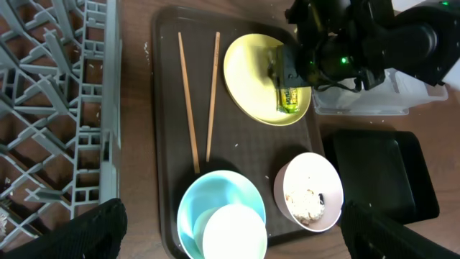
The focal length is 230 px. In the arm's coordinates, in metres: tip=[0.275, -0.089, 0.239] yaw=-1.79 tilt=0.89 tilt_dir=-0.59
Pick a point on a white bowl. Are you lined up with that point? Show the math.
White bowl: at (310, 193)
Going straight down, the gripper lands at: (153, 213)
Error right in the picture ≈ 0.249 m
Error up in the picture ≈ 0.034 m
Picture right, in the arm's axes = (cos(yaw), sin(yaw)) = (cos(-1.79), sin(-1.79)) = (-0.217, -0.976)
Picture up, in the arm's axes = (-sin(yaw), cos(yaw)) = (0.976, -0.217)
Move = error right · picture right + error up · picture up = 0.249 · (-0.217, -0.976) + 0.034 · (0.976, -0.217) = (-0.021, -0.250) m
New position = tip + move = (0.275, -0.089) + (-0.021, -0.250) = (0.254, -0.339) m
Distance to move = √((-0.021)² + (-0.250)²) = 0.251 m
Lined up (within 0.02 m)? 0.251 ≥ 0.02, so no
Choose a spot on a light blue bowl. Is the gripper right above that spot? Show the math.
Light blue bowl: at (215, 198)
Going straight down, the gripper lands at: (153, 213)
Error right in the picture ≈ 0.082 m
Error up in the picture ≈ 0.022 m
Picture right, in the arm's axes = (cos(yaw), sin(yaw)) = (cos(-1.79), sin(-1.79)) = (-0.217, -0.976)
Picture up, in the arm's axes = (-sin(yaw), cos(yaw)) = (0.976, -0.217)
Move = error right · picture right + error up · picture up = 0.082 · (-0.217, -0.976) + 0.022 · (0.976, -0.217) = (0.004, -0.085) m
New position = tip + move = (0.275, -0.089) + (0.004, -0.085) = (0.279, -0.174) m
Distance to move = √(0.004² + (-0.085)²) = 0.085 m
Lined up (within 0.02 m)? 0.085 ≥ 0.02, so no
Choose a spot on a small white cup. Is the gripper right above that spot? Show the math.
Small white cup: at (233, 234)
Going straight down, the gripper lands at: (153, 213)
Error right in the picture ≈ 0.074 m
Error up in the picture ≈ -0.020 m
Picture right, in the arm's axes = (cos(yaw), sin(yaw)) = (cos(-1.79), sin(-1.79)) = (-0.217, -0.976)
Picture up, in the arm's axes = (-sin(yaw), cos(yaw)) = (0.976, -0.217)
Move = error right · picture right + error up · picture up = 0.074 · (-0.217, -0.976) + (-0.020) · (0.976, -0.217) = (-0.036, -0.068) m
New position = tip + move = (0.275, -0.089) + (-0.036, -0.068) = (0.239, -0.157) m
Distance to move = √((-0.036)² + (-0.068)²) = 0.077 m
Lined up (within 0.02 m)? 0.077 ≥ 0.02, so no
